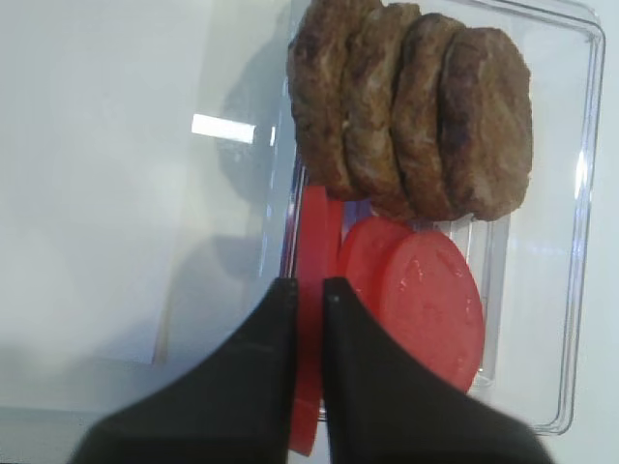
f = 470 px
Operator: How much further from the camera does the point at (x=604, y=335) appear to be than the point at (x=82, y=151) in inches?
Robot: 2.2
Operator: How much further from the camera does the point at (x=118, y=341) appear to be than the point at (x=295, y=391) in inches?
Robot: 4.2
Operator: Please determine how far apart the point at (x=46, y=259) and the point at (x=604, y=335) are. (in inches)
Robot: 11.6
Operator: In this picture, how far from the camera is the point at (x=507, y=116) in inches?
Robot: 8.8
Operator: How far away from the viewer does the point at (x=75, y=314) sit in inches?
Robot: 8.4
